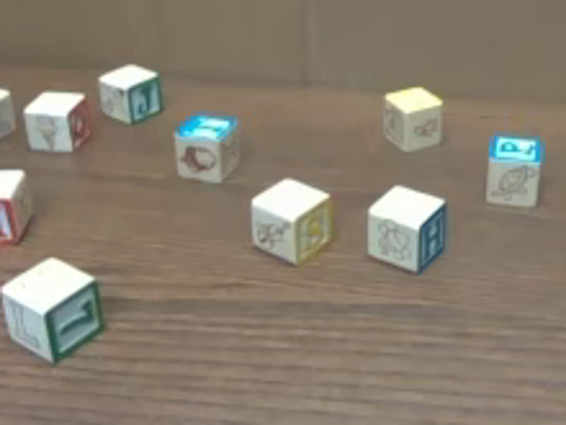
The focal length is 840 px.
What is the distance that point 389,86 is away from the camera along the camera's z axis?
637 millimetres

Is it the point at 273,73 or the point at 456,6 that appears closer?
the point at 456,6

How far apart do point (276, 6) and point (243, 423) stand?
36.6 centimetres

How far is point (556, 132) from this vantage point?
56.7cm

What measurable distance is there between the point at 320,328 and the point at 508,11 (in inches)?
11.91

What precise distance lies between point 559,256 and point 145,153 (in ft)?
0.908

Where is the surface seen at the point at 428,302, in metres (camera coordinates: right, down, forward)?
(0.073, 0.044, 0.414)

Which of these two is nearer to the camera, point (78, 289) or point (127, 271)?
point (78, 289)

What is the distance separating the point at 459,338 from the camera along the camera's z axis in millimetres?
390

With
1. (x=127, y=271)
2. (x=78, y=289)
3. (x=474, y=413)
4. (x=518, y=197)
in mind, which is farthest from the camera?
(x=518, y=197)

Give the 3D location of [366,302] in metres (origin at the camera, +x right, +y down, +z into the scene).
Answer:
(0.042, 0.044, 0.417)

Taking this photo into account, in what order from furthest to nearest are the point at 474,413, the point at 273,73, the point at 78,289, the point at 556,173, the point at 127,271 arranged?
the point at 273,73, the point at 556,173, the point at 127,271, the point at 78,289, the point at 474,413

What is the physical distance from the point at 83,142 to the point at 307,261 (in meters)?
0.209

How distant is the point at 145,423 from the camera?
1.179 ft

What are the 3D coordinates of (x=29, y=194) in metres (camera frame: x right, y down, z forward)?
(-0.141, -0.012, 0.491)

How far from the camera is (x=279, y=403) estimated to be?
1.192ft

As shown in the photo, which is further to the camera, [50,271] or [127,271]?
[127,271]

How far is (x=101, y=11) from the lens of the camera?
2.222ft

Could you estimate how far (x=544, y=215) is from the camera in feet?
1.559

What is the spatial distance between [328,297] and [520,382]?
10.4cm

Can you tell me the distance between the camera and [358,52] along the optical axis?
63.0 cm

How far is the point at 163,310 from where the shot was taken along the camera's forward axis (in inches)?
16.58

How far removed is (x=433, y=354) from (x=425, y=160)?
0.609 feet
